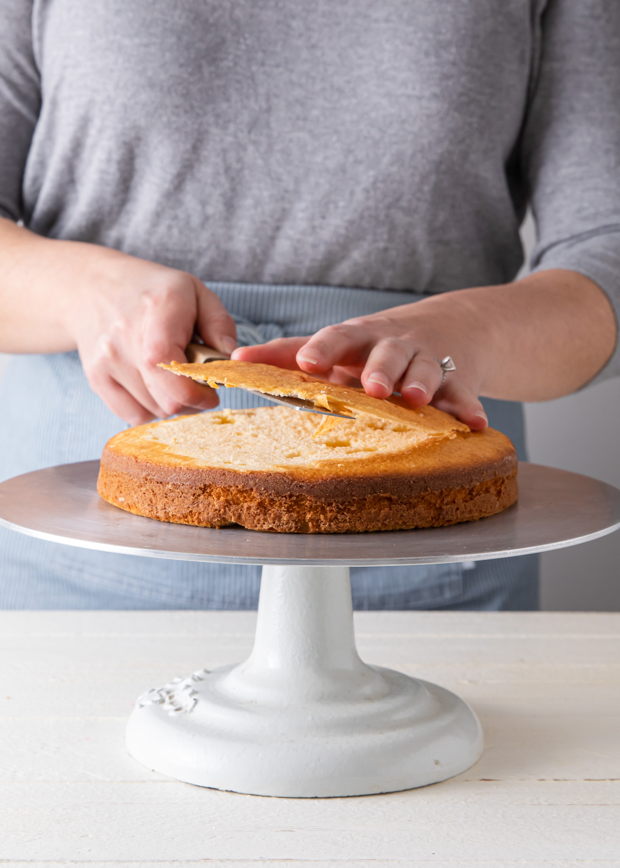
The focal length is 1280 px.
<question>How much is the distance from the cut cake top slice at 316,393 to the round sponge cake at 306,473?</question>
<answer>3.9 cm</answer>
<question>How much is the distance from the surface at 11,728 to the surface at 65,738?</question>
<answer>3.1 cm</answer>
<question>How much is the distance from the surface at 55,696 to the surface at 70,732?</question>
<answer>5.2 cm</answer>
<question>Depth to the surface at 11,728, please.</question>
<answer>66.8 cm</answer>
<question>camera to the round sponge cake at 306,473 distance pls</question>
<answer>59.6 cm</answer>
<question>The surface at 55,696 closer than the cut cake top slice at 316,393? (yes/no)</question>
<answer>no</answer>
